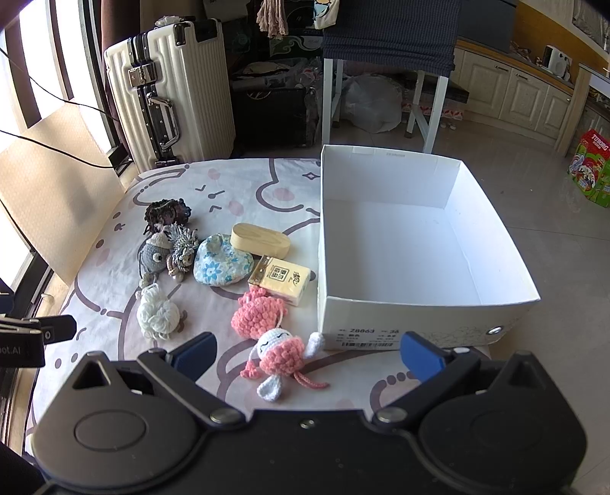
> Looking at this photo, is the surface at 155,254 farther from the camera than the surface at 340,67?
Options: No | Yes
No
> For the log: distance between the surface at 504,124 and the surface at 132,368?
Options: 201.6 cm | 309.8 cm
201.6 cm
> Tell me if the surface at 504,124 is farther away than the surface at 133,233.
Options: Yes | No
Yes
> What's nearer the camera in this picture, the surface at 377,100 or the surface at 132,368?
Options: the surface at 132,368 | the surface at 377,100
the surface at 132,368
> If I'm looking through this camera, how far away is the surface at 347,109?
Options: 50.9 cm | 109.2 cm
109.2 cm
